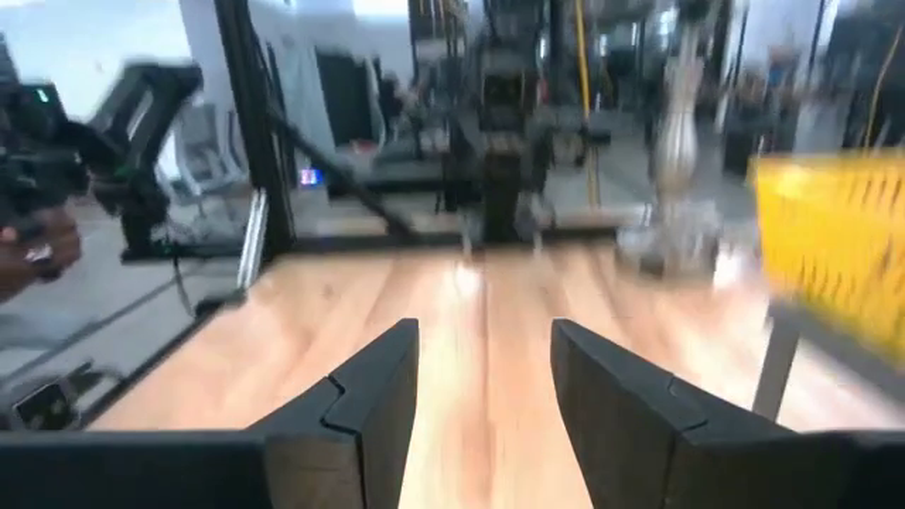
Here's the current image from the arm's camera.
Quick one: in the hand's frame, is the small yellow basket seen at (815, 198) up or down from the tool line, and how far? 13 millimeters up
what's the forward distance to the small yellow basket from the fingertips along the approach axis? 87 millimeters
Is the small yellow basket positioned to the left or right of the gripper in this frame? right
